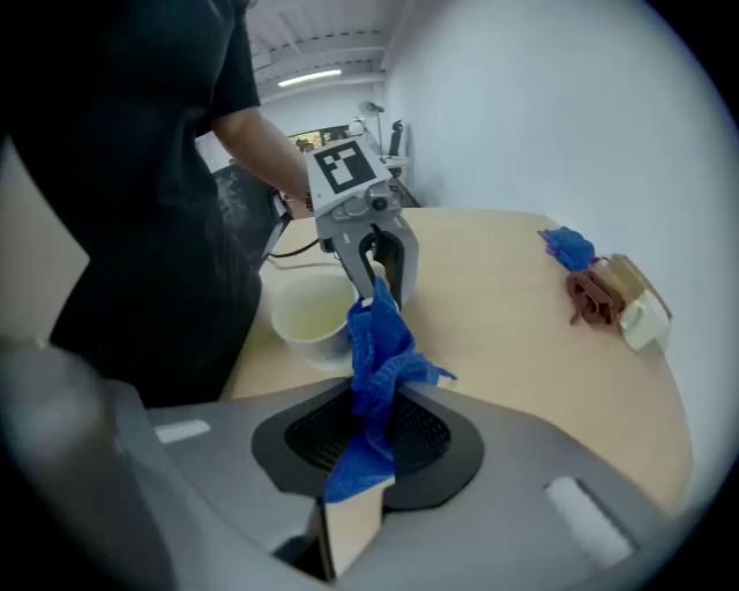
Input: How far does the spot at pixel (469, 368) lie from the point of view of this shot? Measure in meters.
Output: Maybe 0.194 m.
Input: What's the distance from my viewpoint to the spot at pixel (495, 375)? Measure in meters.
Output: It's roughly 0.182 m from the lens.
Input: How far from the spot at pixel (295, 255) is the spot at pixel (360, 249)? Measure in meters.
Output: Just about 0.273 m.
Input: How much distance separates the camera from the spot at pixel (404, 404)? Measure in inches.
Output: I'd say 3.1 in.
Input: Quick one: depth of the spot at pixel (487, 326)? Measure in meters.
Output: Maybe 0.230 m.
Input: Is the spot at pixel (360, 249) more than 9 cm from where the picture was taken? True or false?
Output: true
